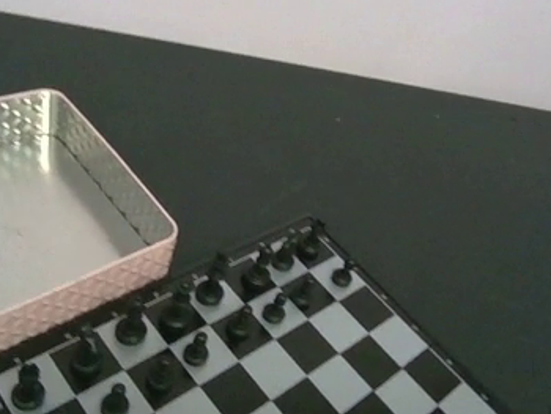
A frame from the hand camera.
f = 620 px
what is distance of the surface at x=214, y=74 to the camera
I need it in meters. 0.640 meters
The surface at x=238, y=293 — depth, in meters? 0.421 meters
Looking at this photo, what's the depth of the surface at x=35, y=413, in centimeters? 32.3 centimeters
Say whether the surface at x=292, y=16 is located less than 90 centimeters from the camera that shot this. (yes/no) yes
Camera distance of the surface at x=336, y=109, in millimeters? 658 millimeters
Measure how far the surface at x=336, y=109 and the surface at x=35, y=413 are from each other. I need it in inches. 17.4 inches
